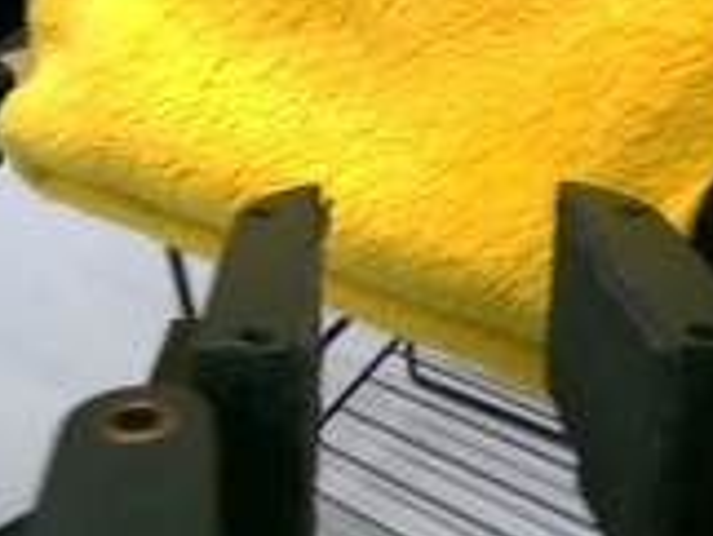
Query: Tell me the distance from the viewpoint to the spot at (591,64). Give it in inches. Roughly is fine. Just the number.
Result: 5
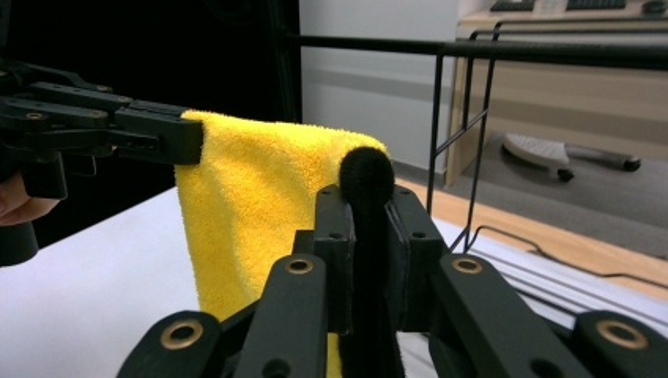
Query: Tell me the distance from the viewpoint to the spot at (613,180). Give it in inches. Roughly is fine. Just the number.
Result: 62
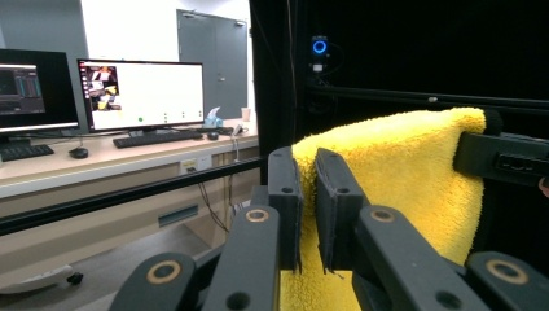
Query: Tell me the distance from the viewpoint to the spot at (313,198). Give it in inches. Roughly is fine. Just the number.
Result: 4
